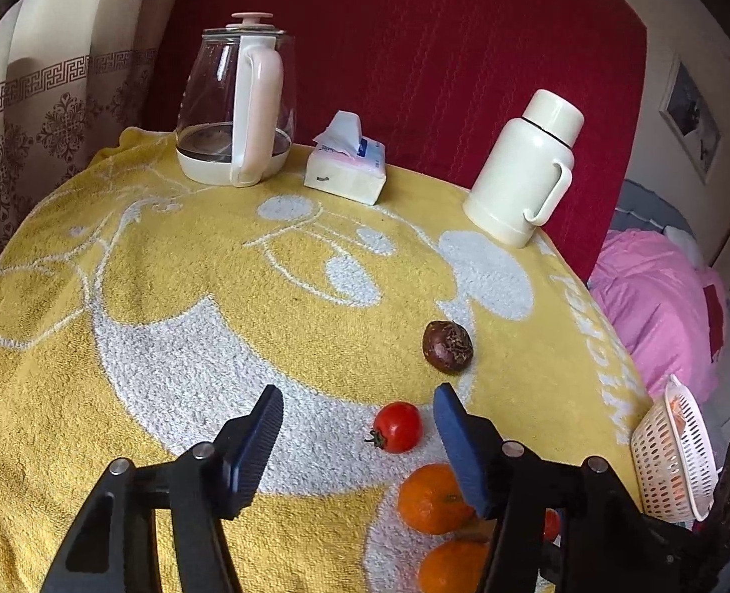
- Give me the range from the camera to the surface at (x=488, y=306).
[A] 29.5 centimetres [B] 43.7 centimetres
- A
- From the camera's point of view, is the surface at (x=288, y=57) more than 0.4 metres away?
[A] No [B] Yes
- A
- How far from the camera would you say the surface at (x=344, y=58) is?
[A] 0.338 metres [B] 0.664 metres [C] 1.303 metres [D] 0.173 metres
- B
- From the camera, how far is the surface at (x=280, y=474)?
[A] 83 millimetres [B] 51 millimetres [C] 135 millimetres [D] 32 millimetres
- C
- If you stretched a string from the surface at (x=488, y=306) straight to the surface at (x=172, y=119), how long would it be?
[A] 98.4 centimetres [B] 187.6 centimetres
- A
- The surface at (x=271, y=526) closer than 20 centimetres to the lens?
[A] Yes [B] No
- A
